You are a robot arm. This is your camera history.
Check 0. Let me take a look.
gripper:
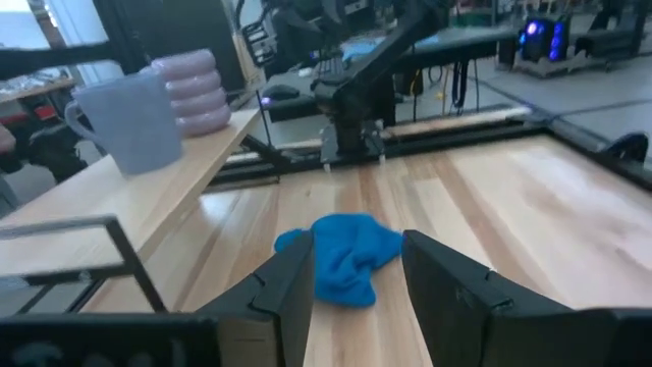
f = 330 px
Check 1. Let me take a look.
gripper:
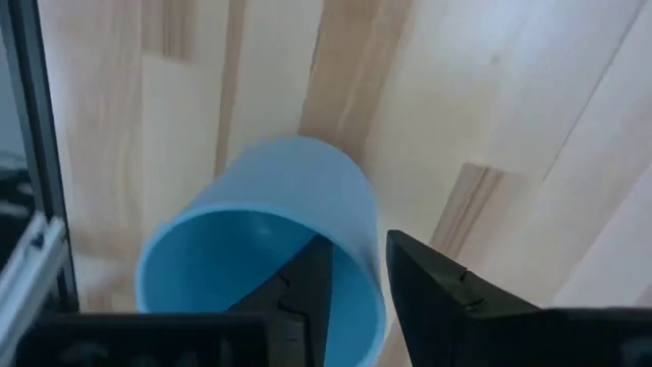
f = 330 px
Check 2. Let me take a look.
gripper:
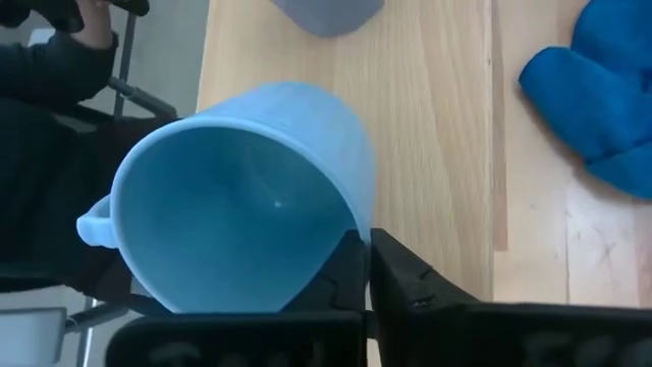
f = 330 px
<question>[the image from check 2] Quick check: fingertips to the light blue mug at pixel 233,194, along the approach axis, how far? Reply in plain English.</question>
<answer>Only counting the approach direction, the light blue mug at pixel 233,194 is forward of the fingertip plane by 6 cm.</answer>
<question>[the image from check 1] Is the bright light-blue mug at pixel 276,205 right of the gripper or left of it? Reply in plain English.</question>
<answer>Relative to the end effector, the bright light-blue mug at pixel 276,205 falls on the left.</answer>
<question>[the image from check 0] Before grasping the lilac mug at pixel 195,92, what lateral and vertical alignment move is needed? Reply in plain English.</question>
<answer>Depth aside, aligning with the lilac mug at pixel 195,92 needs a move of 19 cm left and 2 cm up.</answer>
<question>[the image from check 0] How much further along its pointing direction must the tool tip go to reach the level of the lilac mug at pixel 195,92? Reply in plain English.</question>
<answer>Only counting the approach direction, the lilac mug at pixel 195,92 is forward of the fingertip plane by 36 cm.</answer>
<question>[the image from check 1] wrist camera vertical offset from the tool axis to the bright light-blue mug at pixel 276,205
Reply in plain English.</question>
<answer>To bring the jaws onto the bright light-blue mug at pixel 276,205 vertically in the wrist view, the gripper should travel 2 cm up.</answer>
